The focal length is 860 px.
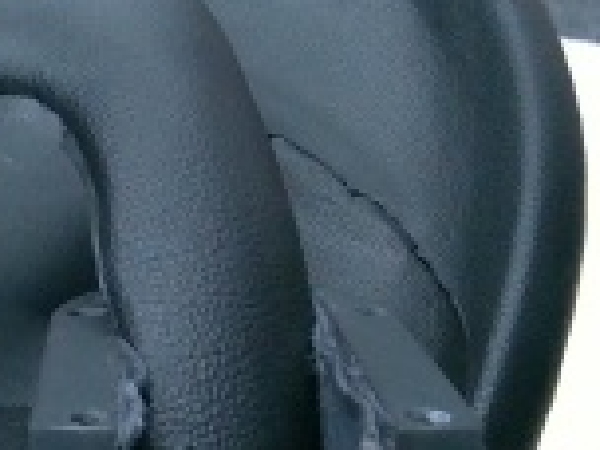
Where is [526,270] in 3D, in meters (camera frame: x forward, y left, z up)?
(0.128, -0.031, -0.007)

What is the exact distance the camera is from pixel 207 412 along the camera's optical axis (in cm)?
8.2

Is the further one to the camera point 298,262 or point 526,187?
point 526,187

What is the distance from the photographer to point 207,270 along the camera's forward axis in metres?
0.089

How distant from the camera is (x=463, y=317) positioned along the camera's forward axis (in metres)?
0.127

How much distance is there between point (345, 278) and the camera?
13.6 cm

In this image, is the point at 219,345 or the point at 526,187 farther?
the point at 526,187

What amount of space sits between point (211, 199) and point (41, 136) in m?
0.082

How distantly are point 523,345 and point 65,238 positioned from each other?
0.076 metres

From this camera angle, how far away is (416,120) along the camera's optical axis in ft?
0.519

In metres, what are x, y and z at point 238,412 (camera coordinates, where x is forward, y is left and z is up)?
(0.083, 0.006, -0.018)

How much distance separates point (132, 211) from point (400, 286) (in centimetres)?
5.4

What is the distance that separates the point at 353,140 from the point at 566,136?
0.113ft

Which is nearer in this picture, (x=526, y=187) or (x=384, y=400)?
(x=384, y=400)

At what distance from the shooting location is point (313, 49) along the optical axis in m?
0.173

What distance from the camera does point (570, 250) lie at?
0.446 ft

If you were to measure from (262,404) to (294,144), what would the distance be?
3.19 inches

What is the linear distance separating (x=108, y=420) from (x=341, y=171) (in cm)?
8.7

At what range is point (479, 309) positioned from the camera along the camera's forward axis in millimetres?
126

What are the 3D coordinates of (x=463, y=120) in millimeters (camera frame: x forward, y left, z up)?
(154, -26, 17)

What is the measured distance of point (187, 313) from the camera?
86mm
